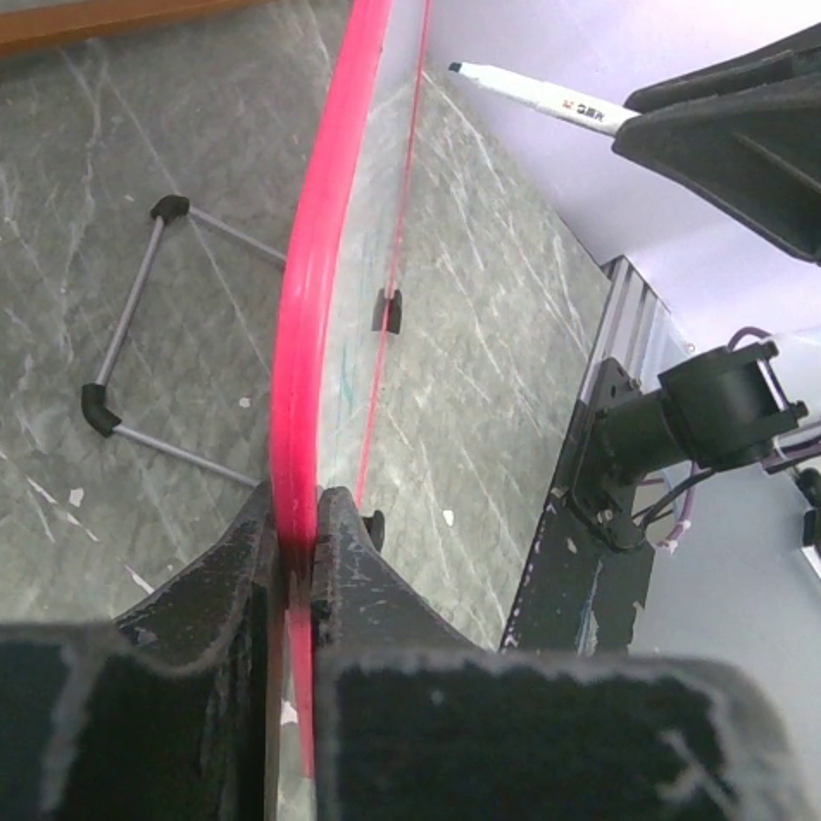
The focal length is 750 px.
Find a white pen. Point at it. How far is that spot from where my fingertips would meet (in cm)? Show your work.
Where the fingertips would meet: at (307, 499), depth ≈ 14.9 cm
White pen: at (570, 106), depth ≈ 25.7 cm
Ahead = object depth - fingertip depth = 25.7 - 14.9 = 10.8 cm
Right of the fingertips ≈ 8.7 cm
Down from the fingertips ≈ -12.3 cm
Total distance = √(ahead² + right² + down²) = √(10.8² + 8.7² + (-12.3)²) = 18.5 cm
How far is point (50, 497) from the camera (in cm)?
32.4
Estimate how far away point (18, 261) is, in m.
0.356
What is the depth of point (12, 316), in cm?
34.4
